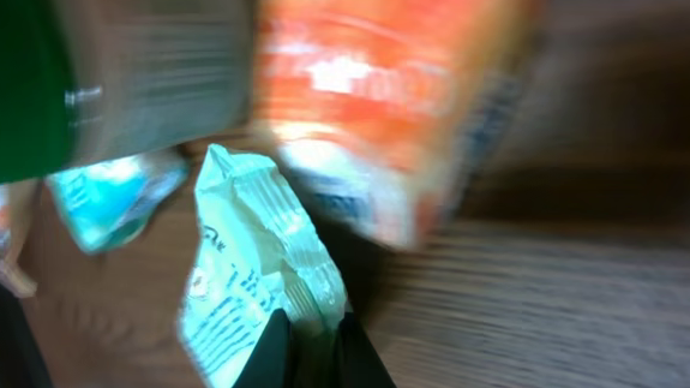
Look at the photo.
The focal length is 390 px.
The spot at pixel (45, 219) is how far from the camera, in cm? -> 29.8 centimetres
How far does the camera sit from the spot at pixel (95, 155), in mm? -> 91 millimetres
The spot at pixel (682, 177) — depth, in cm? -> 8.7 centimetres
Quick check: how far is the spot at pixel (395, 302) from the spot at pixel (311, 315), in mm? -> 59 millimetres
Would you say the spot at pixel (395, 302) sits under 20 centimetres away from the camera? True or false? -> true
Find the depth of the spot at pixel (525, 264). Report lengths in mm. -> 110 millimetres
